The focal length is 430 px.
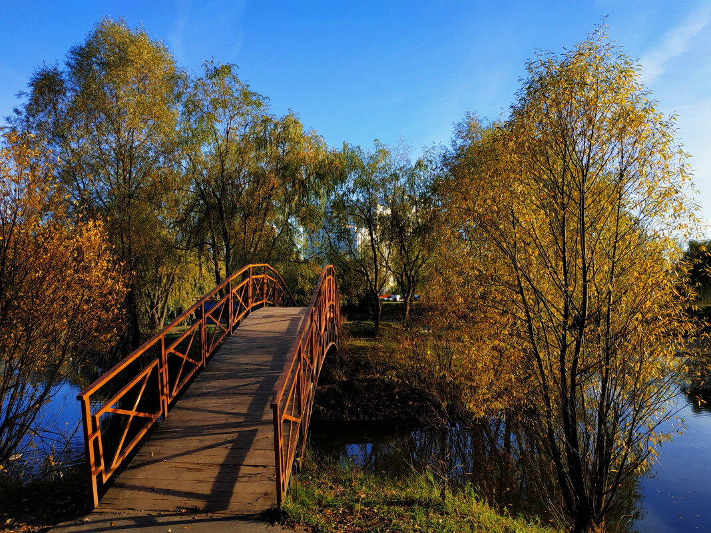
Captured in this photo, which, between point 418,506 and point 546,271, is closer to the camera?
point 418,506

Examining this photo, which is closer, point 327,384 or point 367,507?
point 367,507

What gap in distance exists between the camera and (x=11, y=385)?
6.17 metres

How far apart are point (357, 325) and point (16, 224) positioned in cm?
1387

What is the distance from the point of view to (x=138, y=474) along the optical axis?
14.9 feet

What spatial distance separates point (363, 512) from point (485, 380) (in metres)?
3.96

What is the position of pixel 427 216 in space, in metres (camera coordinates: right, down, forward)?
(2.76, -1.91, 16.62)

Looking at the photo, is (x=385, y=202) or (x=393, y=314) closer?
(x=385, y=202)

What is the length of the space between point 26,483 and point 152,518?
9.92ft

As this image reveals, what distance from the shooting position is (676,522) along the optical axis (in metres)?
7.21

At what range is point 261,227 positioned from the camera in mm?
15984

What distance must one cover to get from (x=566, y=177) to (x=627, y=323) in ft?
7.45

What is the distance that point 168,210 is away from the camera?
16.1 meters

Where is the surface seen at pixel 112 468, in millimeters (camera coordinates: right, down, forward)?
(-2371, 1971, 4246)

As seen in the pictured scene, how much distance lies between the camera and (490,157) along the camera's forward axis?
795 centimetres

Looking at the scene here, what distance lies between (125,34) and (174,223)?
637 centimetres

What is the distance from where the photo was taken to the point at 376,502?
15.0 feet

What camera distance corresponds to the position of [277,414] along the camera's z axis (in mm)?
4137

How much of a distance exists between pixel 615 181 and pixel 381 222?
11.6 metres

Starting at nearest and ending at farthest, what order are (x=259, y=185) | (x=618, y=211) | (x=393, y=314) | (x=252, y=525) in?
(x=252, y=525) < (x=618, y=211) < (x=259, y=185) < (x=393, y=314)

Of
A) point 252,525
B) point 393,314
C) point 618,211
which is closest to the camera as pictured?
point 252,525

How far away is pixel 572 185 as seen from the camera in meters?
6.51

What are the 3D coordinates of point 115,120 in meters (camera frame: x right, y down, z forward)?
(-7.31, -4.46, 13.23)
